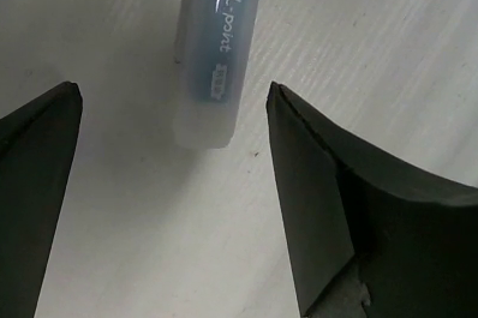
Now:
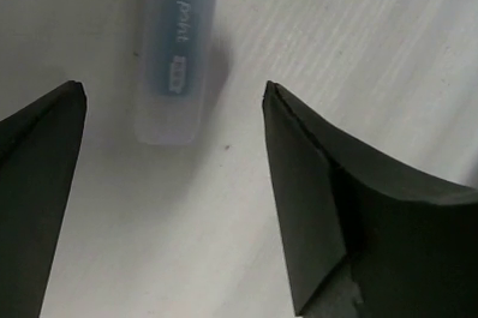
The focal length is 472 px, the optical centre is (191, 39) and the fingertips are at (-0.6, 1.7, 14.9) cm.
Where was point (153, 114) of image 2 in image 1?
[193, 120]
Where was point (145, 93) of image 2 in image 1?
[186, 100]
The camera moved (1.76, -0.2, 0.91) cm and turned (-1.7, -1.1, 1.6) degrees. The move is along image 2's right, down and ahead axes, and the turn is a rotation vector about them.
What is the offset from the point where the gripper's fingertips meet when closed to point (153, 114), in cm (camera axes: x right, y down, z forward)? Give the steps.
In image 1: (193, 120)
Lens distortion: small
With the camera's turn undone = (193, 120) rotated by (1.7, 1.1, -1.6) degrees = (204, 105)
Parallax in x = 204 − 153 = 51 px
Pixels from centre = 204 − 191 = 13 px
Depth = (focal length × move right − pixels from centre × move ahead) / parallax = (472 × 1.76 − 13 × 0.91) / 51 = (830.72 − 11.83) / 51 = 818.89 / 51 = 16.1 cm
Right of the camera = (x − centre x) × depth / focal length = (153 − 191) × 16.1 / 472 = -1.3 cm
Down from the camera = (y − centre y) × depth / focal length = (114 − 39) × 16.1 / 472 = 2.6 cm
Offset = (right, down, depth) − fingertips = (-1.3, 2.6, 16.1) − (-0.6, 1.7, 14.9) = (-0.7, 0.9, 1.2) cm
Would closing now pinch that exact spot? maybe
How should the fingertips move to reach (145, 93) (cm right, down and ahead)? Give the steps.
In image 1: (186, 100)
Lens distortion: small
With the camera's turn undone = (186, 100) rotated by (1.7, 1.1, -1.6) degrees = (197, 86)
Parallax in x = 197 − 145 = 52 px
Pixels from centre = 197 − 191 = 6 px
Depth = (focal length × move right − pixels from centre × move ahead) / parallax = (472 × 1.76 − 6 × 0.91) / 52 = (830.72 − 5.46) / 52 = 825.26 / 52 = 15.9 cm
Right of the camera = (x − centre x) × depth / focal length = (145 − 191) × 15.9 / 472 = -1.5 cm
Down from the camera = (y − centre y) × depth / focal length = (93 − 39) × 15.9 / 472 = 1.8 cm
Offset = (right, down, depth) − fingertips = (-1.5, 1.8, 15.9) − (-0.6, 1.7, 14.9) = (-0.9, 0.1, 1.0) cm
Would closing now pinch that exact spot? yes
